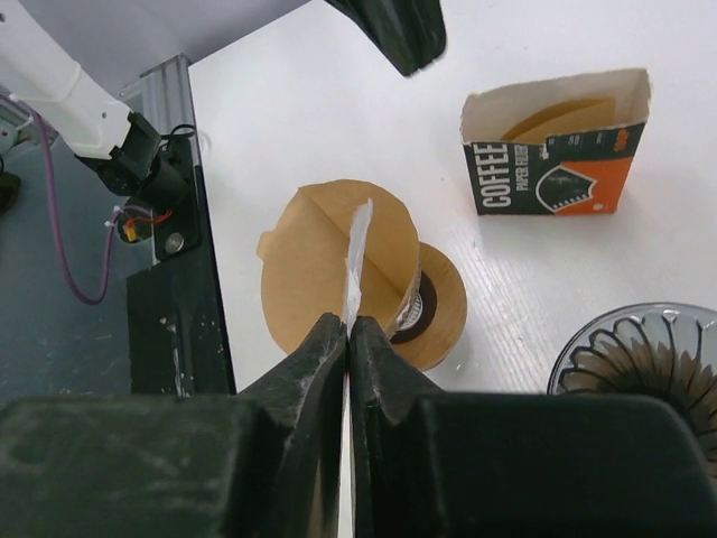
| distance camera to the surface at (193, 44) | 74.1 cm |
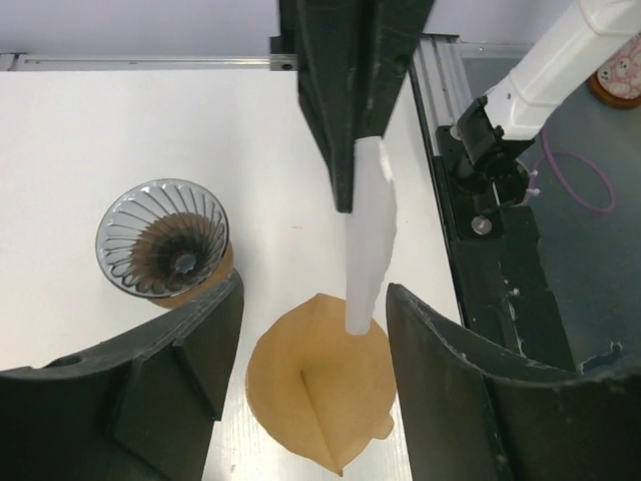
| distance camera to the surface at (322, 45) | 16.4 cm |
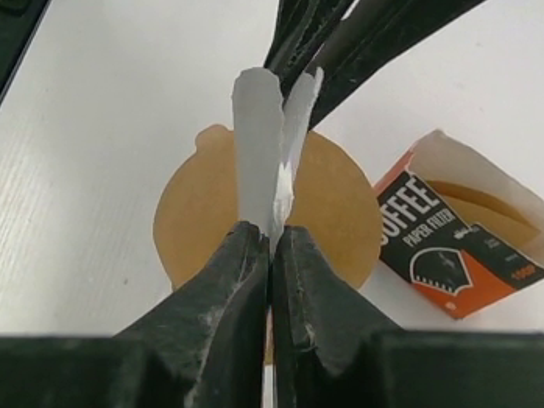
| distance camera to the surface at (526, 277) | 45.9 cm |
